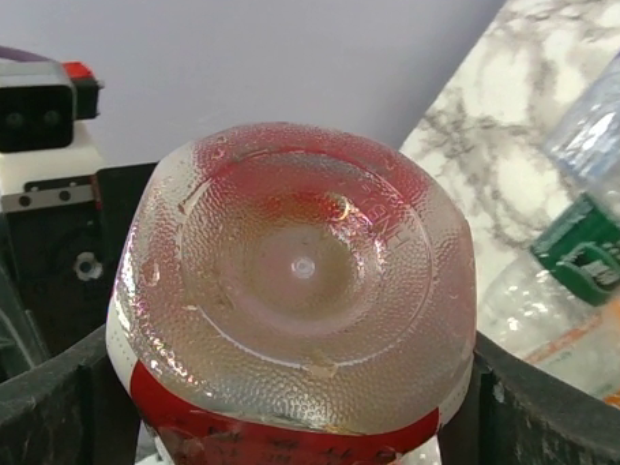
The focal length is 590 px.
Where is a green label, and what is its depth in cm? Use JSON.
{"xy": [585, 248], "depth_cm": 39.6}
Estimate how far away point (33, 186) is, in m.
0.309
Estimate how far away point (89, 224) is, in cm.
32.1
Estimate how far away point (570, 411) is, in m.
0.081
